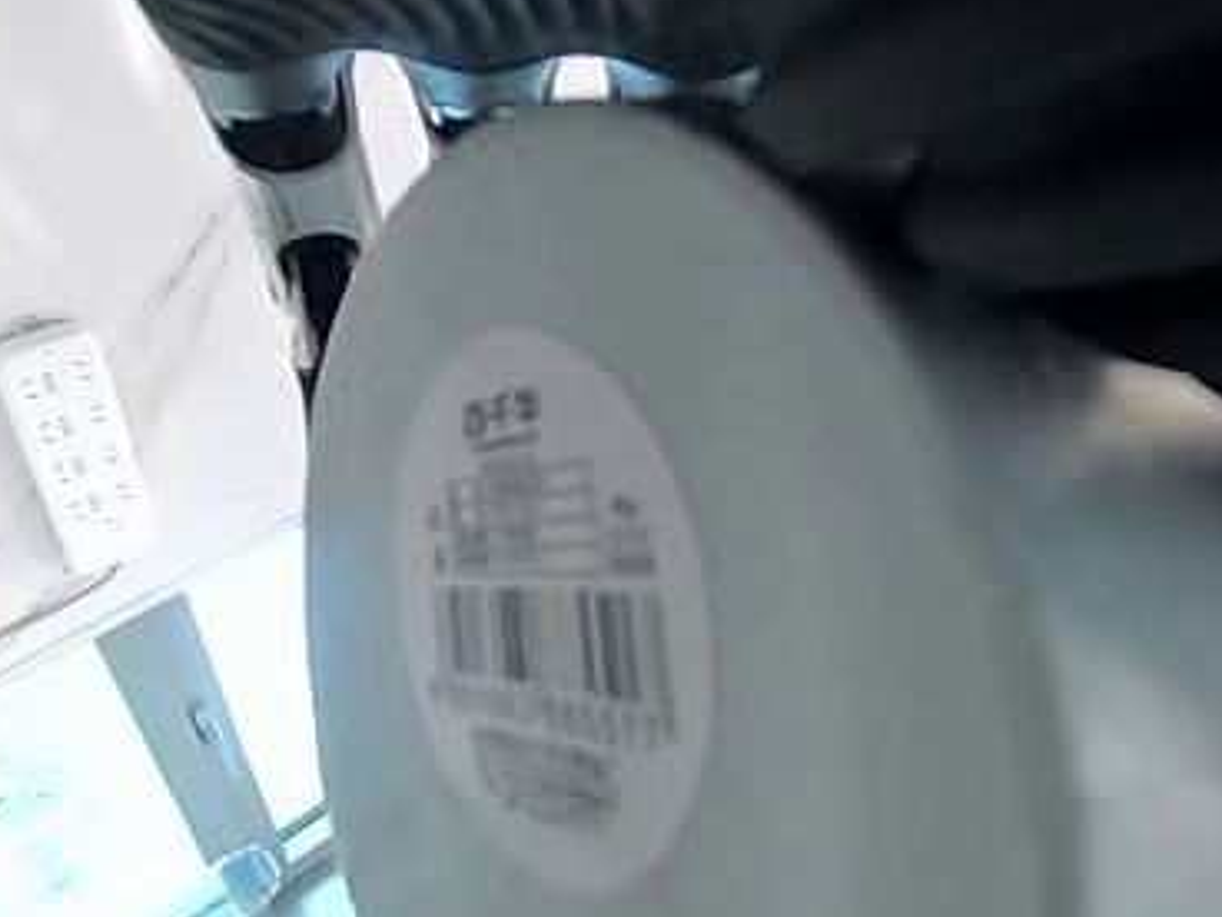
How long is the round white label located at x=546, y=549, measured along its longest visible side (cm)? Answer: I'd guess 4.2 cm.
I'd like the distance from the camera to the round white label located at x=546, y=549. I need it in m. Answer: 0.076 m, roughly.
